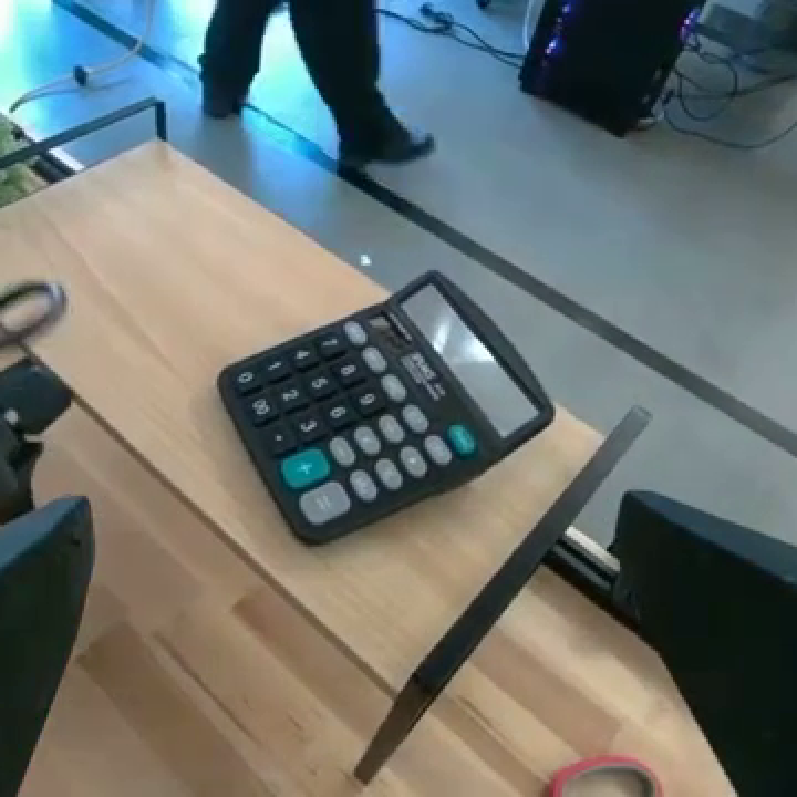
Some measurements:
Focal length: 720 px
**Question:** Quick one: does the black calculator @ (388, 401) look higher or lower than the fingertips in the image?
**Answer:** higher

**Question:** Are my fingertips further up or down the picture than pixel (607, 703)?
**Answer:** up

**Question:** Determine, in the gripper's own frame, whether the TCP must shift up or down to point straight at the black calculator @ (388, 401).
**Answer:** down

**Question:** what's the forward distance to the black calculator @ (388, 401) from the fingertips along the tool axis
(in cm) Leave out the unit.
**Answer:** 26.6

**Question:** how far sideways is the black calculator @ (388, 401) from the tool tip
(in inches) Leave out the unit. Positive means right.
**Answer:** 1.5

